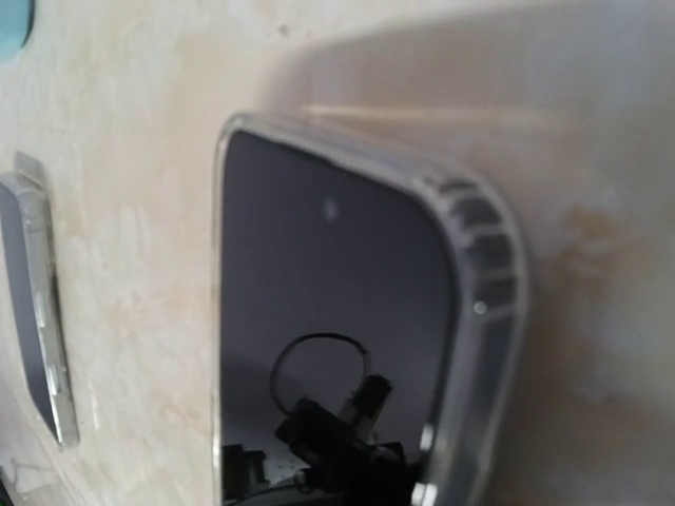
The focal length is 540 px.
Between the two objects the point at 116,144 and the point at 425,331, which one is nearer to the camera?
the point at 425,331

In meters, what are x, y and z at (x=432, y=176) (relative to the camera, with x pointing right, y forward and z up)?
(0.014, 0.074, 0.011)

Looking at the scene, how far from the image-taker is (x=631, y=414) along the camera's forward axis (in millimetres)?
68

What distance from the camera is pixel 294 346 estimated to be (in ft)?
0.332

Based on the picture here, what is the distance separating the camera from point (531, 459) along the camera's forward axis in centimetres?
8.0

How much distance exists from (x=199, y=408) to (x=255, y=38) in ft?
0.355

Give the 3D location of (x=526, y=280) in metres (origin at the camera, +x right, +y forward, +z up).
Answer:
(0.029, 0.076, -0.004)

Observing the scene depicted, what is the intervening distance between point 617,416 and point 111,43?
17.0 cm

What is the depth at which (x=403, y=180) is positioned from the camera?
75mm

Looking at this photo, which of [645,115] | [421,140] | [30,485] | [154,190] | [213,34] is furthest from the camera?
[30,485]

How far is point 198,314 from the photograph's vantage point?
0.483 ft

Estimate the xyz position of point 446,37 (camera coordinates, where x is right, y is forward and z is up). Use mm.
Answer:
(18, 78, 33)

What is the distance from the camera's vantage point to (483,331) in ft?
0.240

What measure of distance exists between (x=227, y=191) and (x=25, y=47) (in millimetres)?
197

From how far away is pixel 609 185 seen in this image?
0.065 m

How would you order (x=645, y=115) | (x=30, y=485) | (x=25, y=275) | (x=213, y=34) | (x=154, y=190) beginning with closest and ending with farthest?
1. (x=645, y=115)
2. (x=213, y=34)
3. (x=154, y=190)
4. (x=25, y=275)
5. (x=30, y=485)

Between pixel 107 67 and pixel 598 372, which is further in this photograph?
pixel 107 67

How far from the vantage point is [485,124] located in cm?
7.7

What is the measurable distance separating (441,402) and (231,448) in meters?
0.069

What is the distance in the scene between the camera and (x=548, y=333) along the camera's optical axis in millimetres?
75

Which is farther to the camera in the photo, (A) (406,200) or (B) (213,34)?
(B) (213,34)
